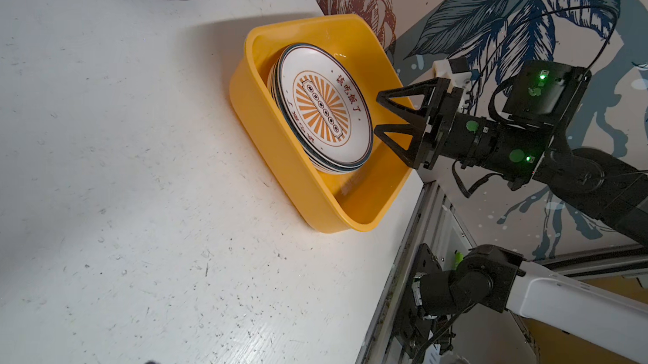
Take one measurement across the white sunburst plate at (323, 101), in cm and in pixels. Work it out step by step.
Physical span ≈ 17.8 cm
Edges: (291, 46), (360, 165)
Apparent span = √((360 - 291)² + (165 - 46)²) = 138 px
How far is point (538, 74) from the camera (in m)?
0.33
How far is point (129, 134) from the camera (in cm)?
26.4
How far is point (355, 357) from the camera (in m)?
0.37
